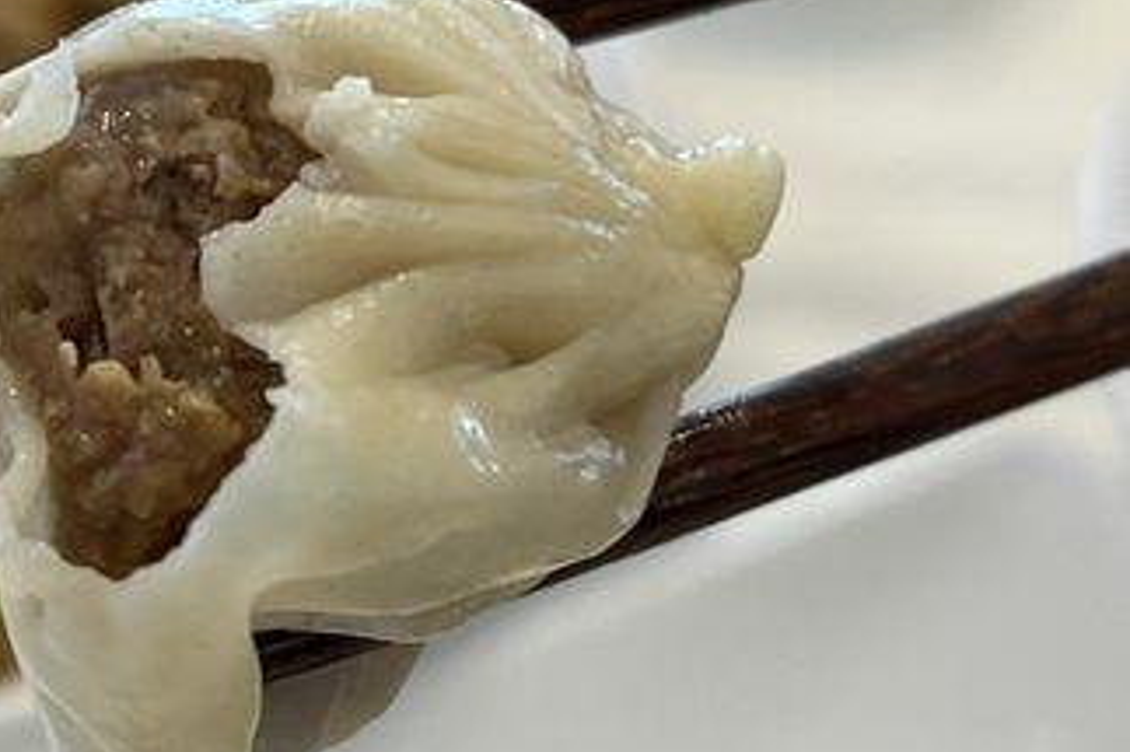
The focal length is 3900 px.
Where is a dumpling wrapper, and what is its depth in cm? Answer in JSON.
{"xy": [372, 306], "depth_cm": 21.4}
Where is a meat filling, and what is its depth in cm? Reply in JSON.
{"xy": [138, 299], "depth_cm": 21.0}
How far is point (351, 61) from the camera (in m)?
0.22
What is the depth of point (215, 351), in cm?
21.3
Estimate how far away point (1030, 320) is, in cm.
23.5
